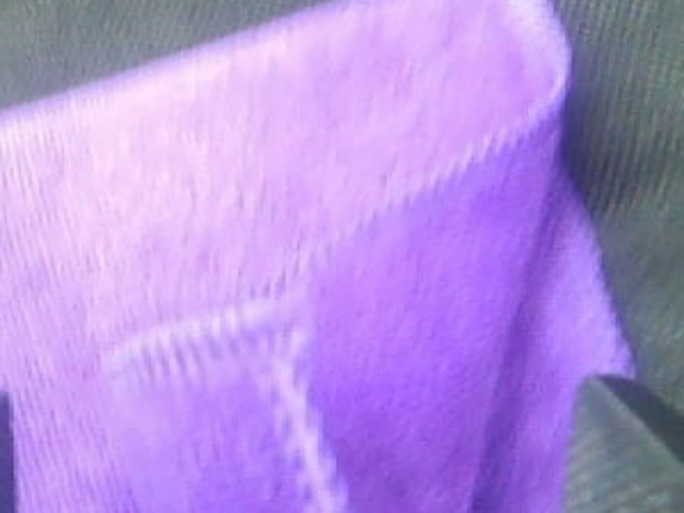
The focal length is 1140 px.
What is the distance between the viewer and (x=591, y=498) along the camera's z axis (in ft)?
0.375

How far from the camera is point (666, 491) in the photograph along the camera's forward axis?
98mm

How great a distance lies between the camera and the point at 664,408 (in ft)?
0.366

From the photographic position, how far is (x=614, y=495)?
109mm

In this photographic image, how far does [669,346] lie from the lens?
0.596 ft

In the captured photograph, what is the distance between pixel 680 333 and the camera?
0.182 m

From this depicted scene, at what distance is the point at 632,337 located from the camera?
0.596 feet
